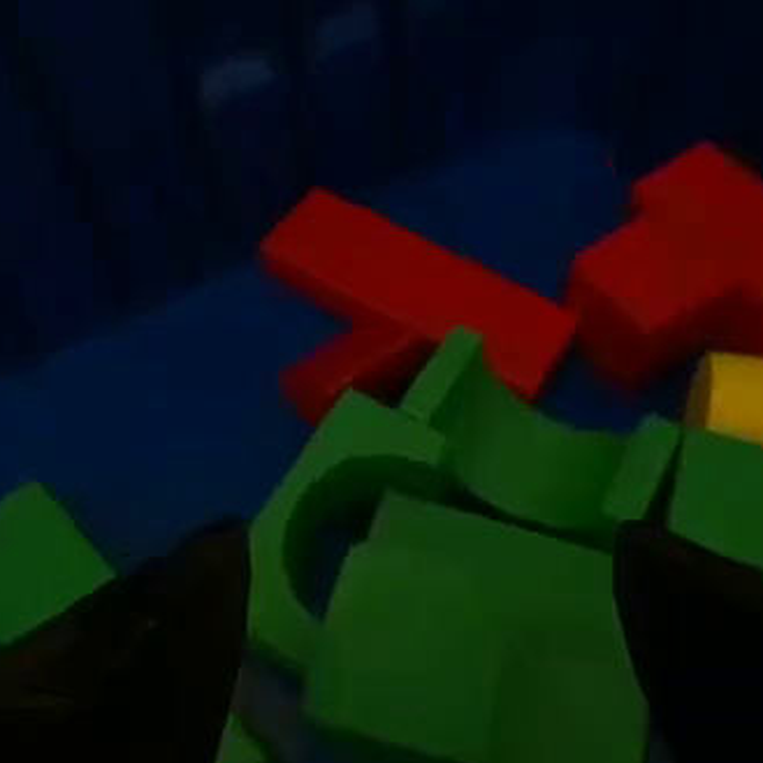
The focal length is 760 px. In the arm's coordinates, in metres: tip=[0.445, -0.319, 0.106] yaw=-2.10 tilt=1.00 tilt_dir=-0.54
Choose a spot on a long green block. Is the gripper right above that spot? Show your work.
Long green block: at (376, 451)
Spot straight below the gripper: (422, 612)
Offset right in the picture ≈ -0.006 m
Offset up in the picture ≈ 0.044 m
Picture right, in the arm's axes = (cos(yaw), sin(yaw)) = (cos(-2.10), sin(-2.10)) = (-0.505, -0.863)
Picture up, in the arm's axes = (-sin(yaw), cos(yaw)) = (0.863, -0.505)
Move = offset right × picture right + offset up × picture up = -0.006 × (-0.505, -0.863) + 0.044 × (0.863, -0.505) = (0.041, -0.017) m
New position = tip + move = (0.445, -0.319) + (0.041, -0.017) = (0.486, -0.336) m
Distance to move = √(0.041² + (-0.017)²) = 0.044 m
Lined up (within 0.02 m)? 0.044 ≥ 0.02, so no
